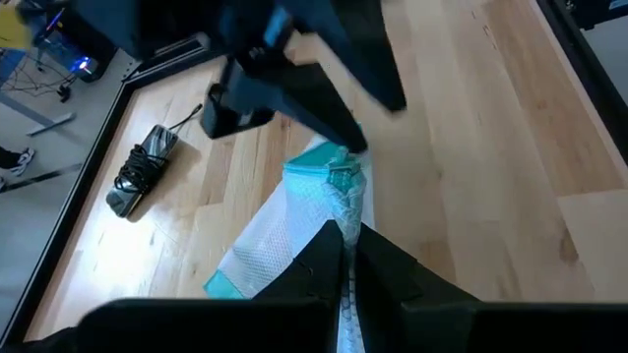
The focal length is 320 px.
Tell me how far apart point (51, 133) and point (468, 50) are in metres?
4.043

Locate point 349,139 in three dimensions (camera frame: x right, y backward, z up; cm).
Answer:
(1.9, -17.2, 2.0)

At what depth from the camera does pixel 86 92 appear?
11.059 feet

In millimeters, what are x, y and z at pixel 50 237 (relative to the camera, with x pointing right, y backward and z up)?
(-430, -517, -100)

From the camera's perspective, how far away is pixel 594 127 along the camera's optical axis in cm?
27.7

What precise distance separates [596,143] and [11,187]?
4111mm

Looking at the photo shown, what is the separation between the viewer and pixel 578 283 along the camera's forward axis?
0.229 metres

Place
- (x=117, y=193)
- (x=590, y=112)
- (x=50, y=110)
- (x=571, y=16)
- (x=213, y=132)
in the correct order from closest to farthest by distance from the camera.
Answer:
(x=213, y=132) < (x=590, y=112) < (x=571, y=16) < (x=117, y=193) < (x=50, y=110)

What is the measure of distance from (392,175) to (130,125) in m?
0.548

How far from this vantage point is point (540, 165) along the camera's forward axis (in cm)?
28.0

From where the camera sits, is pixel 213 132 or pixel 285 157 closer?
pixel 213 132

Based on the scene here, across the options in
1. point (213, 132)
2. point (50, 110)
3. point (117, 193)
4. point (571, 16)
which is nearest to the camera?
point (213, 132)

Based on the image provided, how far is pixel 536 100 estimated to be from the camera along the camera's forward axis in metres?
0.311

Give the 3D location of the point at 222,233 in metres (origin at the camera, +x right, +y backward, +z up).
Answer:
(-0.113, -0.394, -0.071)

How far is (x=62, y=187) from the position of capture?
259.3 cm

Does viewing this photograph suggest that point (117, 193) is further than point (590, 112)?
Yes

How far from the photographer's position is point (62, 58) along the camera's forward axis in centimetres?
320.5

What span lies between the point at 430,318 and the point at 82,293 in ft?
1.803

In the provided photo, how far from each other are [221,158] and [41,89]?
4.113m

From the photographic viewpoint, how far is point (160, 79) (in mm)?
683

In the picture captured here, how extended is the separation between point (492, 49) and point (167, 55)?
62.5 centimetres

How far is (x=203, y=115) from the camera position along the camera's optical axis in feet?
0.709
